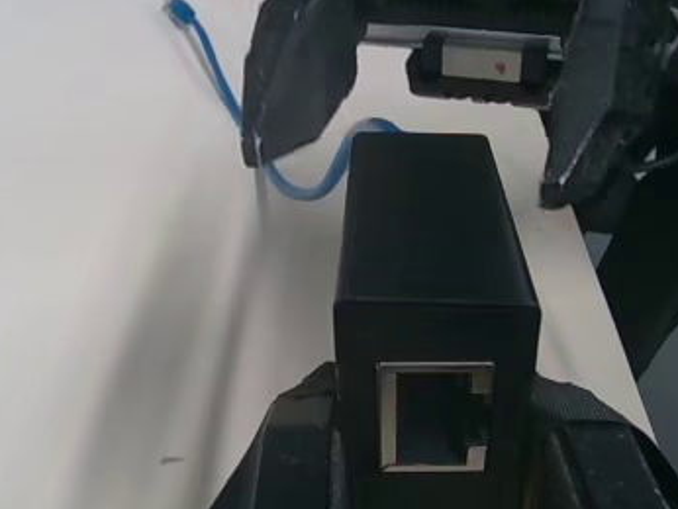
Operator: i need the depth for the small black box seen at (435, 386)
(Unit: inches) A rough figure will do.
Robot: about 3 in
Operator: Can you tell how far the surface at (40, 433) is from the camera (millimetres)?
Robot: about 206 mm
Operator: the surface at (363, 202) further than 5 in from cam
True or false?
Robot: false
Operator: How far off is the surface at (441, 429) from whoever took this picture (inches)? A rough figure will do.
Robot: about 3 in
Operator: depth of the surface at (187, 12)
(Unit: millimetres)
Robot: about 488 mm
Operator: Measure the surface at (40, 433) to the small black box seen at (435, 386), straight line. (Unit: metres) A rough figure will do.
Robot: about 0.16 m
